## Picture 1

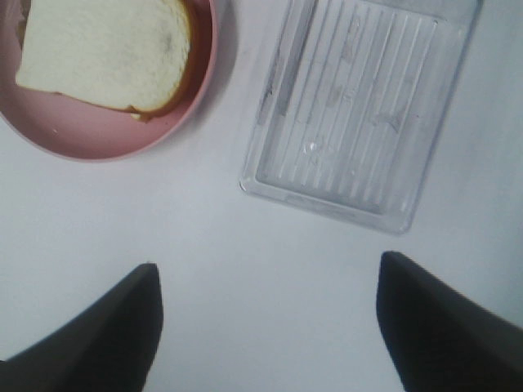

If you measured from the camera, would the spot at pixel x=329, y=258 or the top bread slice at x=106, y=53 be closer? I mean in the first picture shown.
top bread slice at x=106, y=53
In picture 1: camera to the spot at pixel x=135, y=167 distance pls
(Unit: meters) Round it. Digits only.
0.36
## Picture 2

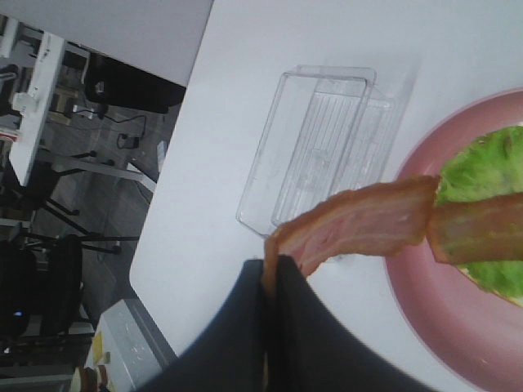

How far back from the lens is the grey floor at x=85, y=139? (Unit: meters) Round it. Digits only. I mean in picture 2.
3.82
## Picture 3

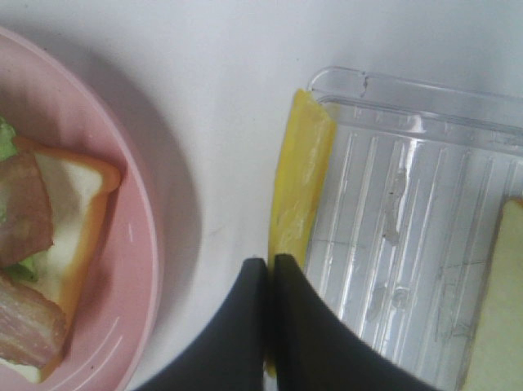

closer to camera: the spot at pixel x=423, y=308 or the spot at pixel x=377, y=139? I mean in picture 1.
spot at pixel x=423, y=308
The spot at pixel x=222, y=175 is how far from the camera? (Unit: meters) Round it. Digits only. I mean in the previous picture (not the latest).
0.62
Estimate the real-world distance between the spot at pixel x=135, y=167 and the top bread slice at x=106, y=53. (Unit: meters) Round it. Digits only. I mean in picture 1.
0.10
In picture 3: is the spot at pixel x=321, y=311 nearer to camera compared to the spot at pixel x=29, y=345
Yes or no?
Yes
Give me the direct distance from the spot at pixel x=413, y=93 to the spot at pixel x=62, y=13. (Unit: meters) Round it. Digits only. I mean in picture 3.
0.17
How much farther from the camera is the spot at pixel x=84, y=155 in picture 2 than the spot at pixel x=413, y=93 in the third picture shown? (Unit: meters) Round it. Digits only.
3.36
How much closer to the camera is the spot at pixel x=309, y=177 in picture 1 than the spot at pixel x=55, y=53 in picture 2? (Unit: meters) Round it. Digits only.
1.67
